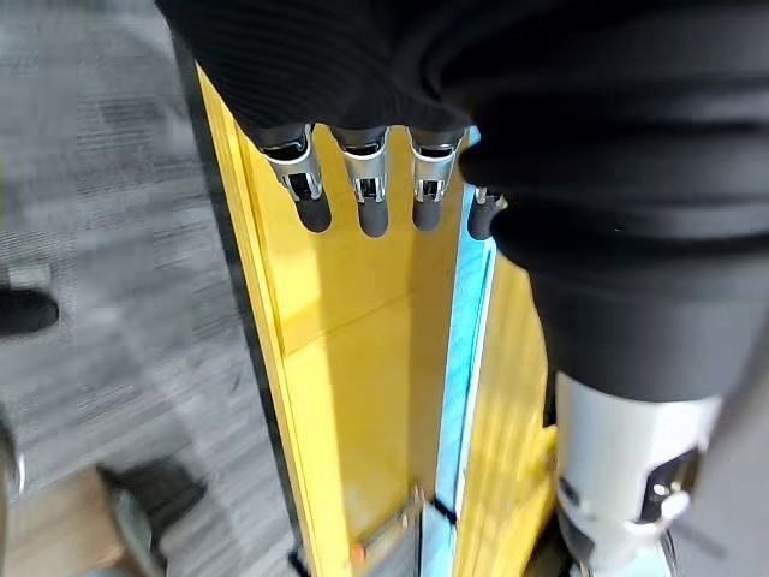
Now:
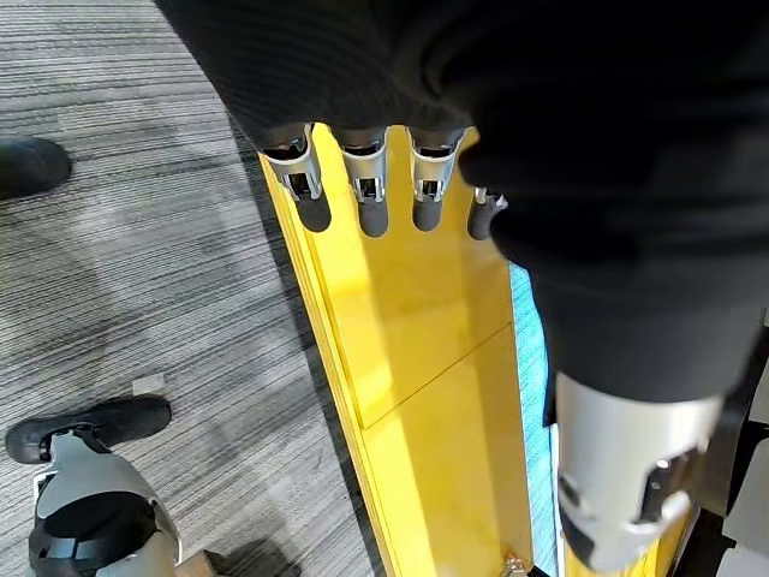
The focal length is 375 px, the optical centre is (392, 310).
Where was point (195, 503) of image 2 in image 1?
[87, 413]
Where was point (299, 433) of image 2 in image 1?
[216, 353]
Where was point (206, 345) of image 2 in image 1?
[106, 241]
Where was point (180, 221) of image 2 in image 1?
[77, 74]
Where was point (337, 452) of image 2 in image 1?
[256, 376]
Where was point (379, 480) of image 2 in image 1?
[295, 407]
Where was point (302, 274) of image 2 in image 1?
[226, 170]
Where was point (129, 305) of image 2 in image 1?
[6, 176]
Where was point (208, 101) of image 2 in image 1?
out of view
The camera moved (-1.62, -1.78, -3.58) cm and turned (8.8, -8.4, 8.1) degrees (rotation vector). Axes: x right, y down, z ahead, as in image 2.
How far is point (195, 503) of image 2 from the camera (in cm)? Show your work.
Match in image 1: (87, 413)
Lens distortion: small
Without the rotation = (87, 413) rotated by (-8.8, 8.4, -8.1) degrees = (174, 502)
Shift in x = 174 − 195 = -21 px
Pixels from centre = 174 − 392 = -218 px
Depth = (focal length × move right − pixels from centre × move ahead) ÷ shift = (375 × (-1.62) − (-218) × (-3.58)) ÷ (-21) = (-607.5 − 780.44) ÷ (-21) = -1387.94 ÷ (-21) = 66.1 cm
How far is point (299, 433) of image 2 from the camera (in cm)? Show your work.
Match in image 1: (216, 353)
Lens distortion: small
Without the rotation = (216, 353) rotated by (-8.8, 8.4, -8.1) degrees = (286, 429)
Shift in x = 286 − 299 = -13 px
Pixels from centre = 286 − 392 = -106 px
Depth = (focal length × move right − pixels from centre × move ahead) ÷ shift = (375 × (-1.62) − (-106) × (-3.58)) ÷ (-13) = (-607.5 − 379.48) ÷ (-13) = -986.98 ÷ (-13) = 75.9 cm
